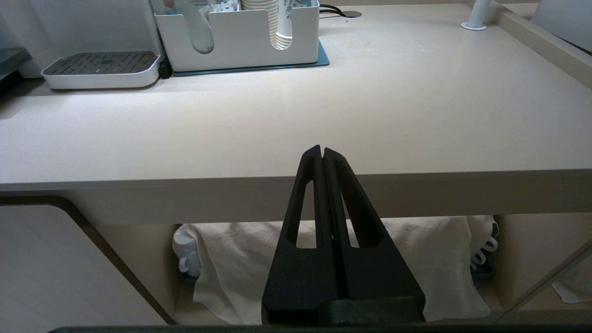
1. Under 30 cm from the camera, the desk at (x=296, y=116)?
No
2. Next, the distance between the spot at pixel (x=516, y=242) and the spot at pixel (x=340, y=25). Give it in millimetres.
Around 653 mm
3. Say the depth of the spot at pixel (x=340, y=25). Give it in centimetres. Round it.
Around 74 cm
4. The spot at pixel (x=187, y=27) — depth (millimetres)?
Around 505 mm
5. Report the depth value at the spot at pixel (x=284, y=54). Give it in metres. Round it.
Around 0.55 m
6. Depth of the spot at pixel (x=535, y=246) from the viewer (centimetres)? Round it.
Around 62 cm
